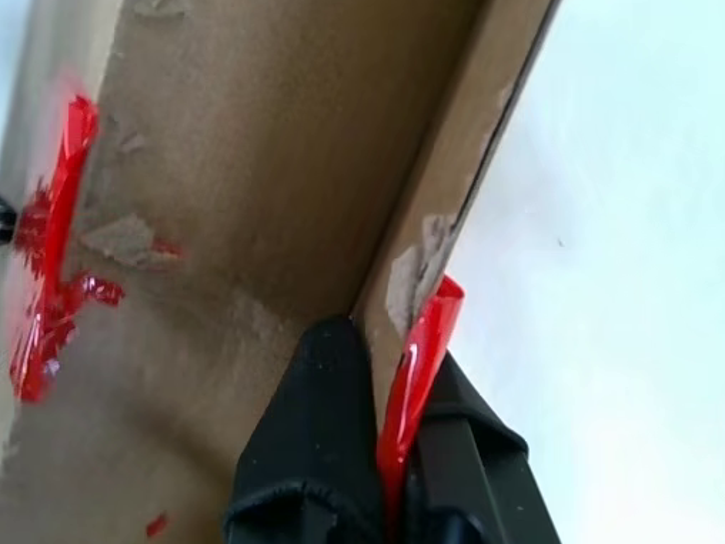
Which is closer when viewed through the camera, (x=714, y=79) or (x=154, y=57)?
(x=154, y=57)

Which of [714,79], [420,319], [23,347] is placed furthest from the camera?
[714,79]

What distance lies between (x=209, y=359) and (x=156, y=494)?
2.7 cm

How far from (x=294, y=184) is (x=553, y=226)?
10.7 centimetres

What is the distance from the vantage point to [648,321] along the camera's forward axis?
16.9 cm

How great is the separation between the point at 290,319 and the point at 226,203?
2.5 cm

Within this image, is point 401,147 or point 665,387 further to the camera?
point 665,387

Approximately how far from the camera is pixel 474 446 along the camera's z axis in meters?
0.06

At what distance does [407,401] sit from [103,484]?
6.2 cm

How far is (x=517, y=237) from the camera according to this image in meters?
0.18

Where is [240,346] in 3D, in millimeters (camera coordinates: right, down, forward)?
(-22, 13, 99)

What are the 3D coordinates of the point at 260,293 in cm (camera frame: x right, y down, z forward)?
(-1.8, 0.4, 9.7)

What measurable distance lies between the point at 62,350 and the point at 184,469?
0.105 feet

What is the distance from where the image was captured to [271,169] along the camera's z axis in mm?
90

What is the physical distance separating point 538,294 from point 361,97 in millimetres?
107

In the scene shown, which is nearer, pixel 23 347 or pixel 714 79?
pixel 23 347

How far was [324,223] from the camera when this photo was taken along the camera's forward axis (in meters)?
0.10

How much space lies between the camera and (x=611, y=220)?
169 millimetres

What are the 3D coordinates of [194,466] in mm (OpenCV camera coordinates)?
(-31, 36, 100)

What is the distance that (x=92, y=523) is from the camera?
0.307 feet

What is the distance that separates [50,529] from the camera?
0.299 ft

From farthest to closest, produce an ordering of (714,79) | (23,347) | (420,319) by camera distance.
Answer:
(714,79) → (23,347) → (420,319)

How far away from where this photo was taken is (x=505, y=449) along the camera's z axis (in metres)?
0.06
